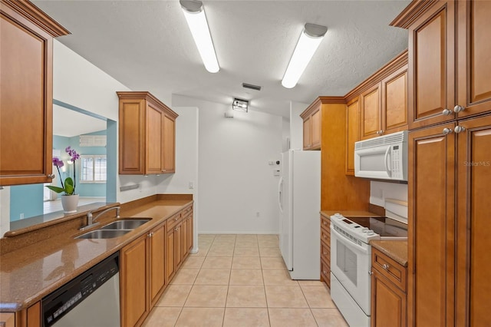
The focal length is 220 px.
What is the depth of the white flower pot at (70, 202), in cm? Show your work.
Opposite edges: (70, 195), (70, 213)
Real span ~ 17.6 cm
Span in pixels = 213 - 195 = 18 px
Depth = focal length * real span / span in pixels = 220 * 17.6 / 18 = 215.1 cm
